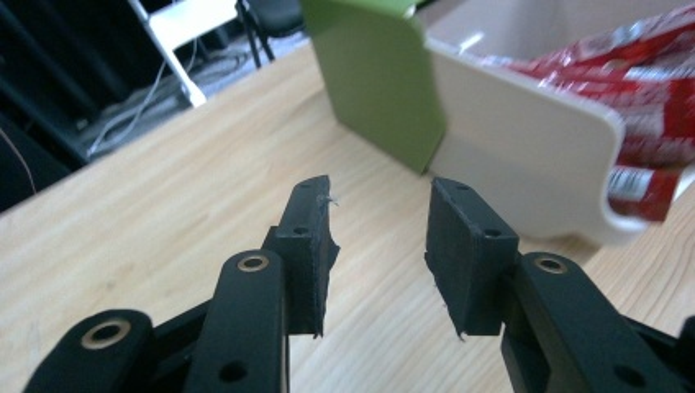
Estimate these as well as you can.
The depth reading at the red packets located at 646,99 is 15.8 centimetres.
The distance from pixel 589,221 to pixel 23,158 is 152.2 centimetres.
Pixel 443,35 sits 23.2 centimetres from the camera.
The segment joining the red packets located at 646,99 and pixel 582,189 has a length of 4.8 centimetres.
